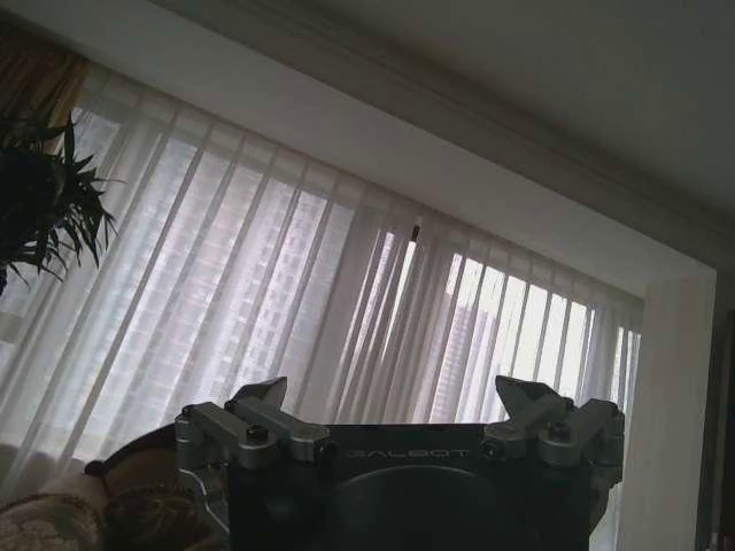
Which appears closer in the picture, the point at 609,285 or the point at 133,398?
the point at 133,398

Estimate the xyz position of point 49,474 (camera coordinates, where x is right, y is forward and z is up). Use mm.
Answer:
(-1427, 2007, -869)

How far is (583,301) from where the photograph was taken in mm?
3152

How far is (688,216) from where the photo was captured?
2251 millimetres

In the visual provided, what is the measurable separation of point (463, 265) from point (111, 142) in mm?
2115

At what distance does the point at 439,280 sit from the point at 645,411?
4.365ft

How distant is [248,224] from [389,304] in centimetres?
92.7

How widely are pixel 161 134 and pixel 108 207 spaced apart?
0.482 meters

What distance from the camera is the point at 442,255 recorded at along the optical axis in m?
2.865

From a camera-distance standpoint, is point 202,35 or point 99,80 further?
point 99,80

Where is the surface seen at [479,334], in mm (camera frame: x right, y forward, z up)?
(694, 2850, -340)

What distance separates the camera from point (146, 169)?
2.371 m

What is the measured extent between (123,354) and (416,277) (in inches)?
64.59

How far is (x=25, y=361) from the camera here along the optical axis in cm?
207.7

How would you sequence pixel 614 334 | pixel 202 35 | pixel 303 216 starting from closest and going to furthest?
pixel 202 35 < pixel 303 216 < pixel 614 334

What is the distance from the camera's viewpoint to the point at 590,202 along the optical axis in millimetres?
2094

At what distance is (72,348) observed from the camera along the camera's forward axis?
6.981 feet

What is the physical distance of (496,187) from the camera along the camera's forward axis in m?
2.175

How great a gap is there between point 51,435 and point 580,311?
123.73 inches

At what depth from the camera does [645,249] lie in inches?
91.00

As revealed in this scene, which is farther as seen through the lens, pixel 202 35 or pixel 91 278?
pixel 91 278

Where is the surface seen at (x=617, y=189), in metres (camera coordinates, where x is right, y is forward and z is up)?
(1.186, 2.151, 0.434)

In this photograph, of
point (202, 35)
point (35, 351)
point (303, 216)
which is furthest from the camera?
point (303, 216)
